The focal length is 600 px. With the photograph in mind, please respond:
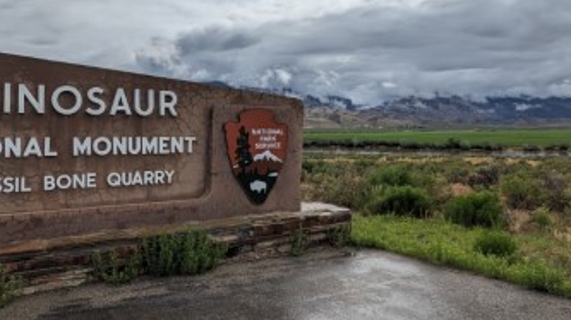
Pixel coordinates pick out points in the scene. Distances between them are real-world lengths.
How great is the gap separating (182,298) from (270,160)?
2848 mm

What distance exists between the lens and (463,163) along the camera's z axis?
3065 centimetres

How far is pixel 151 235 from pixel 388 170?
10554 mm

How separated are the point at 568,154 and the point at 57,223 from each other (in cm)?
5295

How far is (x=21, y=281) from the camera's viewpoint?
5.98m

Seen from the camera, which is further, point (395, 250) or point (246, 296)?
point (395, 250)

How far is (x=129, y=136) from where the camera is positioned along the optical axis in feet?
23.4

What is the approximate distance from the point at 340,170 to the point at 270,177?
48.0ft

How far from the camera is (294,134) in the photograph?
8.69m

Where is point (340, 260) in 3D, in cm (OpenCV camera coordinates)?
(70, 129, 782)

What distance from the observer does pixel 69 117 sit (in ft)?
21.9

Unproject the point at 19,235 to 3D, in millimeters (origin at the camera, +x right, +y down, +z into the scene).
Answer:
(-2782, 786, 6289)

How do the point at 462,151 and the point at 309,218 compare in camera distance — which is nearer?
the point at 309,218

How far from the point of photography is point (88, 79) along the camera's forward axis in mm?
6779

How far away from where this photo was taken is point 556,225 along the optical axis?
453 inches

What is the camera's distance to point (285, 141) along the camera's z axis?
28.0ft

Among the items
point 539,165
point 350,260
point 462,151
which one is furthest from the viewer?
point 462,151

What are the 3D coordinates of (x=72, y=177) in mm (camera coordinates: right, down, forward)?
(-2394, 190, 6730)

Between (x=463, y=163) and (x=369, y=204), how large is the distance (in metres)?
18.9

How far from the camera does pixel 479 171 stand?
70.5 feet

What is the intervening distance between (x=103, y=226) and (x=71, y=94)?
5.08ft

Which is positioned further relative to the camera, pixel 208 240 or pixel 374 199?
pixel 374 199

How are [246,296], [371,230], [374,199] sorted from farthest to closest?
[374,199] → [371,230] → [246,296]
